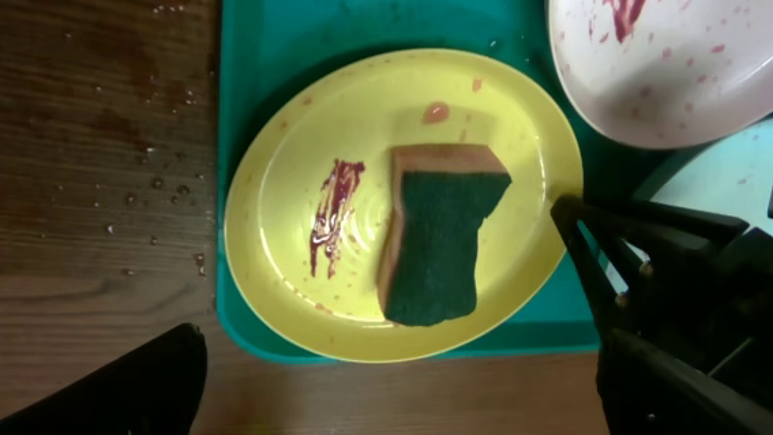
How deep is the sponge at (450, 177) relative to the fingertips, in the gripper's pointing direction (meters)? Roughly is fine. 0.12 m in the pointing direction.
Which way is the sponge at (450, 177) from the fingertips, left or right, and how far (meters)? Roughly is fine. Should be 0.02 m right.
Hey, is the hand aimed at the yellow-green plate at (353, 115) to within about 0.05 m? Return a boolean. True
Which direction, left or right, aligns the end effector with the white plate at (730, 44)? I'm going with right.
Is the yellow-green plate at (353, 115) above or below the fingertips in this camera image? In the camera image, the yellow-green plate at (353, 115) is above the fingertips.
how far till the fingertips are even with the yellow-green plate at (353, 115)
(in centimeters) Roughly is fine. Something like 13 cm.
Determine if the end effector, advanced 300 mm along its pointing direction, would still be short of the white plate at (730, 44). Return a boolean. False
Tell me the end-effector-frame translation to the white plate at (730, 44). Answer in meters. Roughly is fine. You'd move 0.17 m right, 0.04 m up and 0.17 m forward.
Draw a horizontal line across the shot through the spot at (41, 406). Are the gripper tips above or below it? The gripper tips appear above the spot at (41, 406) in the shot.
